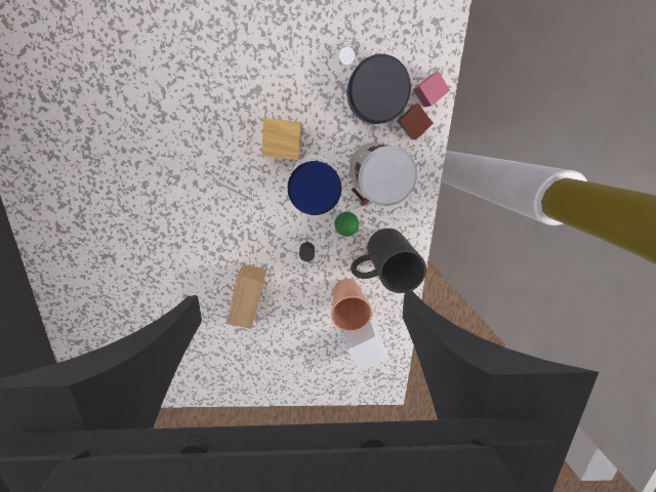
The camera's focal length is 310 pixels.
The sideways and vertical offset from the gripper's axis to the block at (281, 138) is 1.7 inches left and 2.1 inches up.
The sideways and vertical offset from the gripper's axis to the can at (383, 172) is 3.4 inches right and 0.6 inches up.
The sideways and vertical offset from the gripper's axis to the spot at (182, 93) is 7.2 inches left and 4.4 inches up.
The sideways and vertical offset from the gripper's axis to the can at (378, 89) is 3.5 inches right and 4.6 inches up.
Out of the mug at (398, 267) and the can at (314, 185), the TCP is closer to the can.
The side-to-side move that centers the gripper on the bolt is 2.9 inches right.
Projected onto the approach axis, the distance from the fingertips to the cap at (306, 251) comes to 14.1 inches.
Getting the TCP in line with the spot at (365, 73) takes 2.8 inches right and 5.3 inches up.
